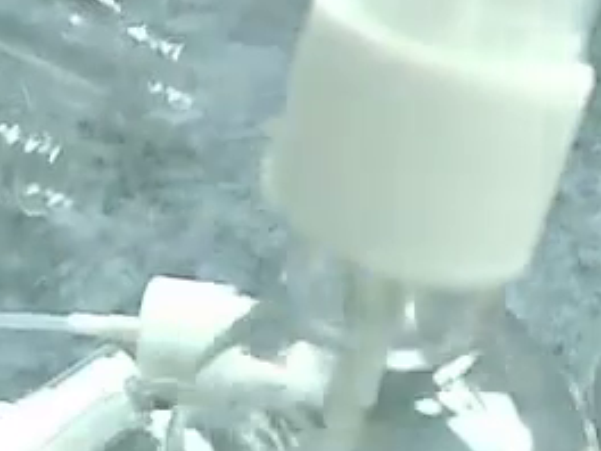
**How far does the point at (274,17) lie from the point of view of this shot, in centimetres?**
I'd say 29.6 centimetres.

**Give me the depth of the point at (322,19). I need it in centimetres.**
It's roughly 8.1 centimetres from the lens.

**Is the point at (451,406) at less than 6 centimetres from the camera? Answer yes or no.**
no

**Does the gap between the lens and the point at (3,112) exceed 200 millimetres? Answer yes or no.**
yes

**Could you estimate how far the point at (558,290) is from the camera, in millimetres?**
It's 227 millimetres away.

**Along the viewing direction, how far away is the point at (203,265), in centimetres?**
The point at (203,265) sits about 24.0 centimetres away.

